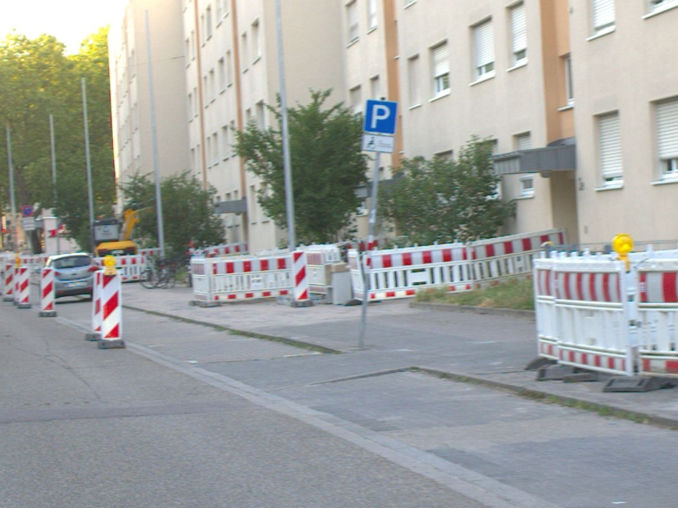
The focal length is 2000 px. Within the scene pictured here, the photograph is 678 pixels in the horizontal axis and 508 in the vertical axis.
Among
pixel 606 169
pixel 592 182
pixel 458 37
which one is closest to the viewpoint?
pixel 606 169

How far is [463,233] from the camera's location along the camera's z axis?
43.2 meters

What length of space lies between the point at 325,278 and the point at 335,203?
8.79 meters

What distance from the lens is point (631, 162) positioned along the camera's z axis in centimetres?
3633

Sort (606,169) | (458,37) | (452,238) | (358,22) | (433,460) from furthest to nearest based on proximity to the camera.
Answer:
(358,22), (458,37), (452,238), (606,169), (433,460)

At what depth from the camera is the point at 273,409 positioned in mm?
18364

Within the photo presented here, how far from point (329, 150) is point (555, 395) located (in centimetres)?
3380

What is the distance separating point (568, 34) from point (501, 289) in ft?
17.4

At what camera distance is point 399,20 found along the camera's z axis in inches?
2337

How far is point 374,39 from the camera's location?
65.1 m

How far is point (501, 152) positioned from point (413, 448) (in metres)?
29.4

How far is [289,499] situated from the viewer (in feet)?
39.4

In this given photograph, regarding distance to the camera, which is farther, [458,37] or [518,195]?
[458,37]

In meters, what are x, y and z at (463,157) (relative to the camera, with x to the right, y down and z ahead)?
(2.74, -2.09, 43.78)

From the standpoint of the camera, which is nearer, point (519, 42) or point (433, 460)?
point (433, 460)

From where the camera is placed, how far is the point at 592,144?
38245 millimetres

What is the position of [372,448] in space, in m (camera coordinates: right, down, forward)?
(0.25, 1.42, 14.60)

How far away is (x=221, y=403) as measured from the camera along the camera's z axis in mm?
19246

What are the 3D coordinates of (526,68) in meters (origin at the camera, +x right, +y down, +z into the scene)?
(4.09, -4.02, 43.53)

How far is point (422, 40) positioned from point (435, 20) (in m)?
2.07

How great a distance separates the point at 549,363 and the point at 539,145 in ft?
72.6

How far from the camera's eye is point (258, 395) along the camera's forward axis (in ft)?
65.6

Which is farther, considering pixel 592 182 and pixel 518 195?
pixel 518 195
